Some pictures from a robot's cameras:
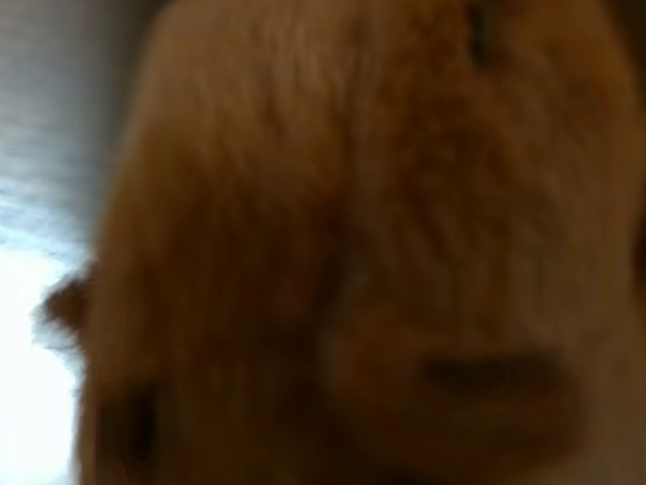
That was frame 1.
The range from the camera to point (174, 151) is 9cm.
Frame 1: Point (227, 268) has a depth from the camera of 9cm.
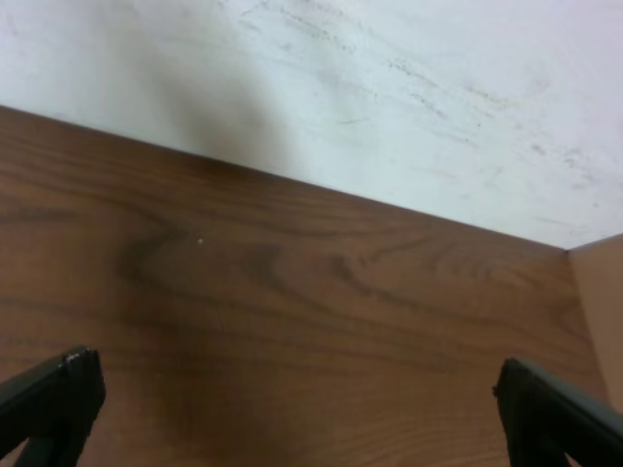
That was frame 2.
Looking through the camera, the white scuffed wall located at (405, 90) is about 27cm away.
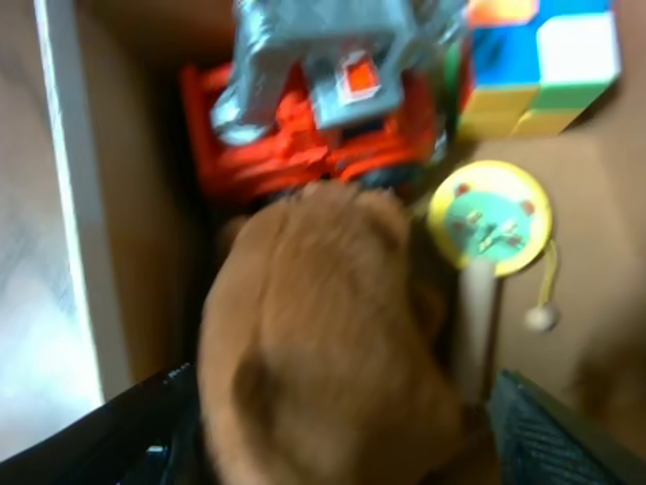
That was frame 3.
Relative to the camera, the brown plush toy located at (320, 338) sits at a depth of 11cm.
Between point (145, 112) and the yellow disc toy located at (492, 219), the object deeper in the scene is the yellow disc toy located at (492, 219).
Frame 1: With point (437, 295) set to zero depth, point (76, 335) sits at 4cm.
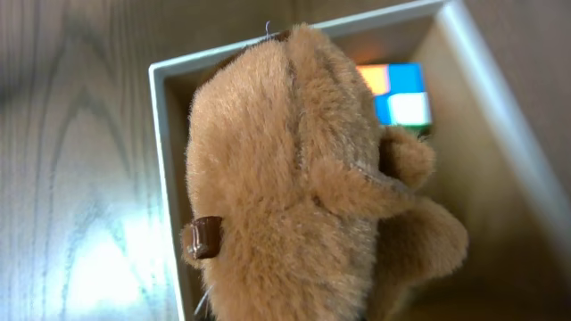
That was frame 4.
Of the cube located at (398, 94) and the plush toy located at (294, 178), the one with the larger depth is the cube.
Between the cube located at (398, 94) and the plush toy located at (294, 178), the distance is 17cm.
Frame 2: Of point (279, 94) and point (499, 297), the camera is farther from point (499, 297).
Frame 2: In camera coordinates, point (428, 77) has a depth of 26cm.
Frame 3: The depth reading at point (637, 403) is 18cm.
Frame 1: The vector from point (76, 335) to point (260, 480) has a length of 6cm.
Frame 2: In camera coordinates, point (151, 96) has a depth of 27cm.
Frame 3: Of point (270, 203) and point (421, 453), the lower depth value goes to point (421, 453).
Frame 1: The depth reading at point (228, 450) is 8cm.
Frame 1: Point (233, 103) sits 9cm from the camera.
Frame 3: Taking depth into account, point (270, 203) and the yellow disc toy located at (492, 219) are 10cm apart.
